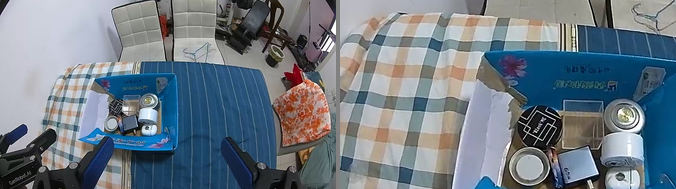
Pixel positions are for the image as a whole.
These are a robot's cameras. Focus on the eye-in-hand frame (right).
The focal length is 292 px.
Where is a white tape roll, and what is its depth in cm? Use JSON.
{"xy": [622, 150], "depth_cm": 40.7}
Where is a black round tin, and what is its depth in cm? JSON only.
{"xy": [539, 125], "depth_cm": 46.6}
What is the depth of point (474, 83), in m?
0.420
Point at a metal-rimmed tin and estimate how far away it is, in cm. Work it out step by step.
Position in the image: (530, 169)
Edges: (515, 181), (544, 152)
Size in the image = √((544 - 515)² + (181 - 152)²) = 41 px
True size ≈ 6.2 cm
Distance = focal length · true size / size in the image = 292 · 6.2 / 41 = 44.2 cm
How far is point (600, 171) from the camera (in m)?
0.454
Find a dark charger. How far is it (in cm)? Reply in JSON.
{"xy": [576, 166], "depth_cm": 43.4}
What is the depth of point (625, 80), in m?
0.455
